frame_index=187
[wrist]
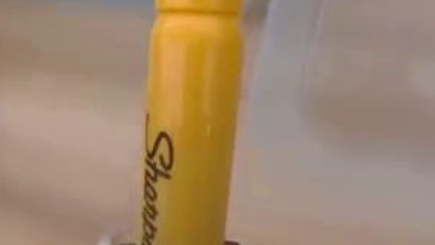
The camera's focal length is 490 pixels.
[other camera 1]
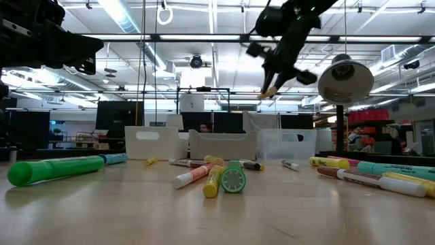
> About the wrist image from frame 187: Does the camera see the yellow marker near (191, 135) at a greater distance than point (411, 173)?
no
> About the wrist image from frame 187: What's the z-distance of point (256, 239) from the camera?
Somewhere near 0.268m.
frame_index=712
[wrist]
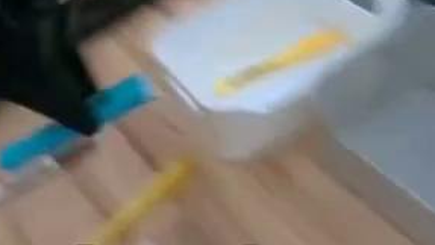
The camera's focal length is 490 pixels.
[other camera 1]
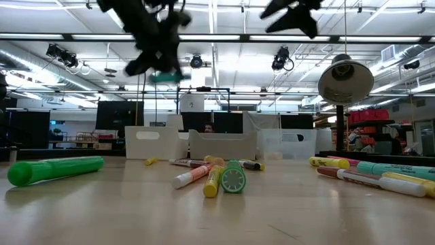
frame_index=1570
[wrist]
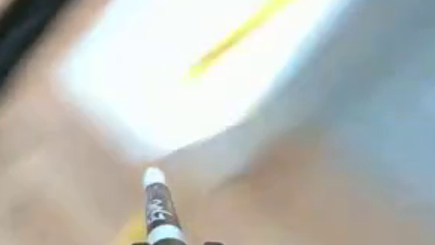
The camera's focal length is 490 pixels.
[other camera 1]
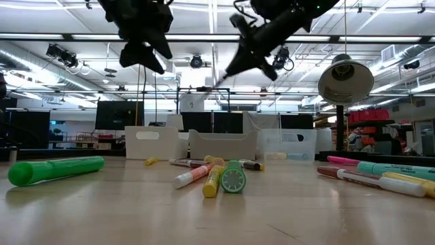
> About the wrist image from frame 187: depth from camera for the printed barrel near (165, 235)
Roughly 0.088m.
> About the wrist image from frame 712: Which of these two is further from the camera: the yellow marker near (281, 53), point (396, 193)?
The yellow marker near (281, 53) is further away.
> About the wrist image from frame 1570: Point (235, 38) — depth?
About 0.410m from the camera.
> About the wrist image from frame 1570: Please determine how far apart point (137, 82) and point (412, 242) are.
Around 0.236m.
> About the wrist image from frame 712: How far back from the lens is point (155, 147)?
About 0.501m from the camera.
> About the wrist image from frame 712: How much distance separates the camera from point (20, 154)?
Approximately 0.277m.
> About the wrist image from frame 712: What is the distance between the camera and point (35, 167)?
0.509m.
